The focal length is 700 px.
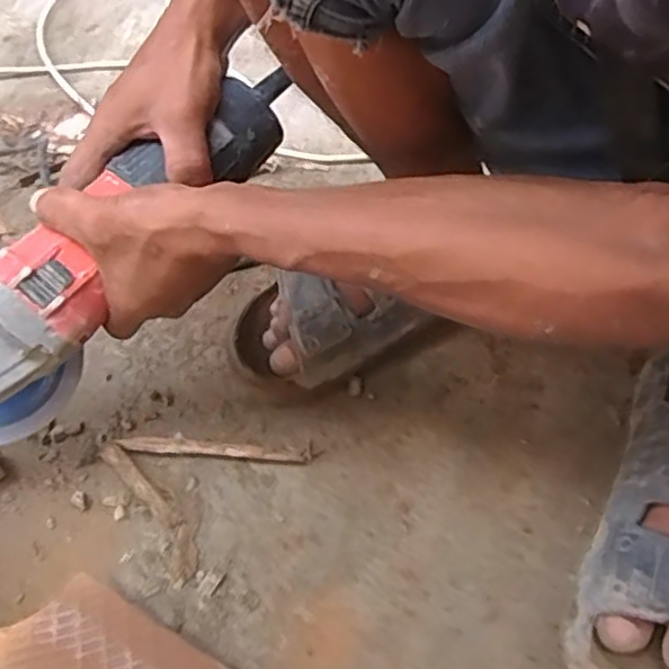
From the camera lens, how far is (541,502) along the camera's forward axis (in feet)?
1.591

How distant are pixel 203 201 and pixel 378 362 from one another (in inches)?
9.16

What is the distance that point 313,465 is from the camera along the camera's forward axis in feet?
1.655

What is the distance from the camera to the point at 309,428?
528mm

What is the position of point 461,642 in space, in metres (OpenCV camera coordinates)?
(0.077, 0.181, 0.434)

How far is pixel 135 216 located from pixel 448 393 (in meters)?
0.282

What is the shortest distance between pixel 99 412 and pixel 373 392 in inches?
7.98

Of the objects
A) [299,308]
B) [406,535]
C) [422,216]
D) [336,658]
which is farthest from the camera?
[299,308]

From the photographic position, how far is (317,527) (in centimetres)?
47.9

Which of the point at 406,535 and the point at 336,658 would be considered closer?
the point at 336,658

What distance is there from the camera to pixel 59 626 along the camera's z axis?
0.429m

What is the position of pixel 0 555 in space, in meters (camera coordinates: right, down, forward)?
(-0.209, 0.138, 0.483)

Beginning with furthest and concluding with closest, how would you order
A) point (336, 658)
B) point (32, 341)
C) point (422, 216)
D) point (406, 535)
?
point (406, 535)
point (336, 658)
point (32, 341)
point (422, 216)

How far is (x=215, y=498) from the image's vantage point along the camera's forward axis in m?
0.503

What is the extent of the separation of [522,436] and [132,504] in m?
0.276

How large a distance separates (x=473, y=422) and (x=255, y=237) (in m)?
0.250

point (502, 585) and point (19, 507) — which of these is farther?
point (19, 507)

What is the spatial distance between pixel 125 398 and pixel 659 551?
381 mm

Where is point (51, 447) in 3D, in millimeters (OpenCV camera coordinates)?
(-198, 78, 528)

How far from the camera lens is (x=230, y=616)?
0.448m

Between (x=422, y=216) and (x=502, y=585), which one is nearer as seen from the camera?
(x=422, y=216)

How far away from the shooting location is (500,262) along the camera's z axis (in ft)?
0.957

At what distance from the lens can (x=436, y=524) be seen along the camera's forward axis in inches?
18.99
